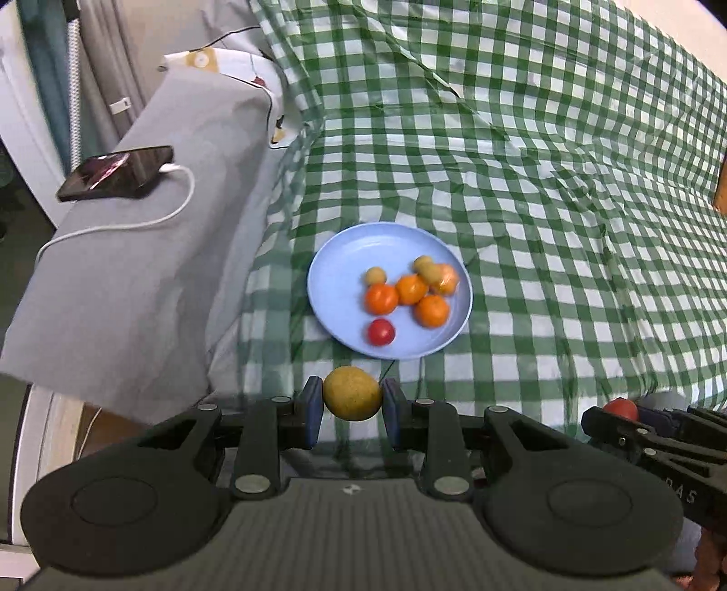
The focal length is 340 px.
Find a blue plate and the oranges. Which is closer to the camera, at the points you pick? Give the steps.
Blue plate: pixel (339, 259), depth ≈ 42.9 cm
Oranges: pixel (411, 289), depth ≈ 38.9 cm
Depths: 38.9 < 42.9
Answer: oranges
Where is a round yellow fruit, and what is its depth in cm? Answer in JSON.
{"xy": [352, 393], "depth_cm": 13.1}
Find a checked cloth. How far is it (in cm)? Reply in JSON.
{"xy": [545, 205], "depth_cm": 52.0}
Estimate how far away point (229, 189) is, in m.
0.399
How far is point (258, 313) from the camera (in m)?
0.358
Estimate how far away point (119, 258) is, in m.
0.253
